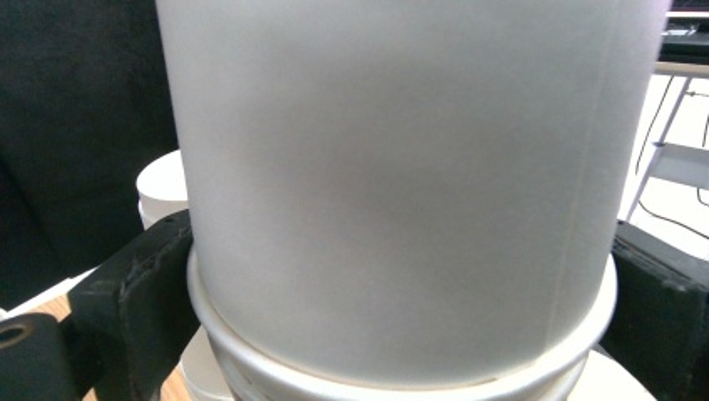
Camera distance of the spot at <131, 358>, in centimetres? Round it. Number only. 6
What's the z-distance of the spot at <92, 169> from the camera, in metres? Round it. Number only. 1.03
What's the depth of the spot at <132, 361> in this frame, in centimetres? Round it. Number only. 6
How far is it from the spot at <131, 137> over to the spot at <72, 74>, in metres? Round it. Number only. 0.21
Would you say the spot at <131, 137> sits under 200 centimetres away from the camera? Yes
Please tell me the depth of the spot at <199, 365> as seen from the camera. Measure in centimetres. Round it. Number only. 20
